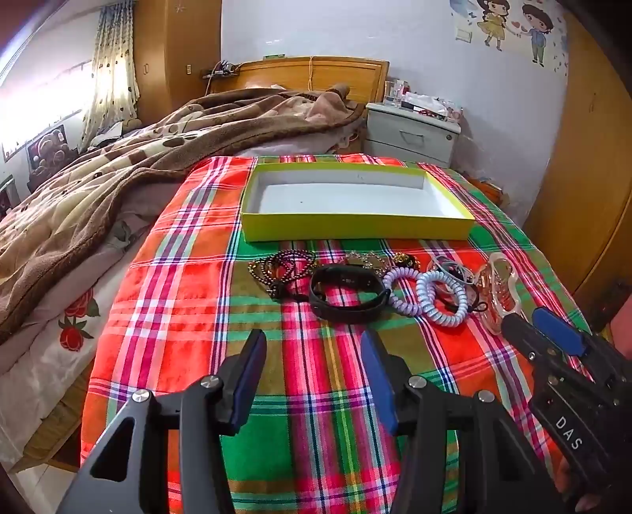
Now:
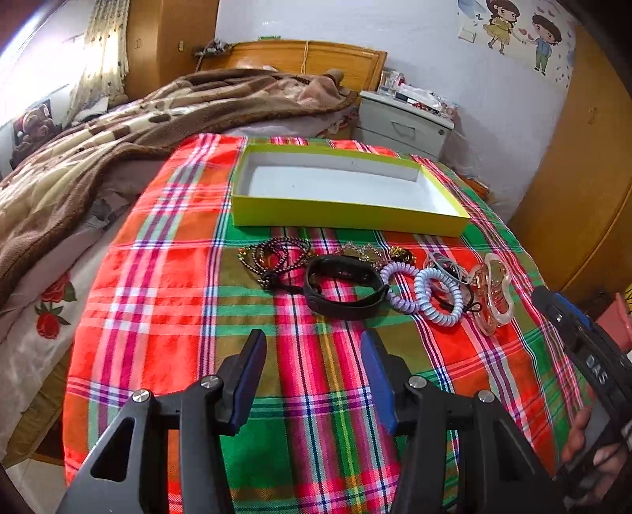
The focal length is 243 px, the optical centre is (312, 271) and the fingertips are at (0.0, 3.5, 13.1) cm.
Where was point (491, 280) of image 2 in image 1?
[497, 279]
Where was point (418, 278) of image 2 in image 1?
[419, 281]
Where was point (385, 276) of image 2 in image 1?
[388, 281]
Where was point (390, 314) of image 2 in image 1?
[393, 317]
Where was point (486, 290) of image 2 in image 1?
[490, 289]
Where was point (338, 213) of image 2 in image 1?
[345, 224]
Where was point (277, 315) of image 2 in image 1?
[284, 321]
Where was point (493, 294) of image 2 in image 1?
[500, 293]
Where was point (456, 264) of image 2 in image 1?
[461, 266]
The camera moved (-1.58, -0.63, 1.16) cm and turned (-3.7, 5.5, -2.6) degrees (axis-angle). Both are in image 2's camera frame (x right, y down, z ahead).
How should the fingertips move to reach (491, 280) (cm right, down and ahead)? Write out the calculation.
Match in image 1: (497, 279)
Lens distortion: large, but it mostly cancels out here
Without the rotation = (497, 279) rotated by (3.7, -5.5, 2.6) degrees = (462, 271)
Parallax in x = 462 - 491 = -29 px
Pixels from centre = 462 - 312 = 150 px
Depth = (focal length * move right - pixels from centre * move ahead) / parallax = (243 * (-1.58) - 150 * 1.16) / (-29) = (-383.94 - 174) / (-29) = -557.94 / (-29) = 19.2 cm
Right of the camera ≈ 17.6 cm
Down from the camera ≈ 0.9 cm
Offset = (right, down, depth) - fingertips = (17.6, 0.9, 19.2) - (0.0, 3.5, 13.1) = (17.6, -2.6, 6.1) cm
If I closed now, would that point be between the fingertips? no
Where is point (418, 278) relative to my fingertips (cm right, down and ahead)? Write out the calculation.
Match in image 1: (419, 281)
Lens distortion: small
Without the rotation = (419, 281) rotated by (3.7, -5.5, 2.6) degrees = (392, 269)
Parallax in x = 392 - 418 = -26 px
Pixels from centre = 392 - 312 = 80 px
Depth = (focal length * move right - pixels from centre * move ahead) / parallax = (243 * (-1.58) - 80 * 1.16) / (-26) = (-383.94 - 92.8) / (-26) = -476.74 / (-26) = 18.3 cm
Right of the camera ≈ 8.5 cm
Down from the camera ≈ 0.6 cm
Offset = (right, down, depth) - fingertips = (8.5, 0.6, 18.3) - (0.0, 3.5, 13.1) = (8.5, -2.9, 5.2) cm
If I closed now, would that point be between the fingertips? no
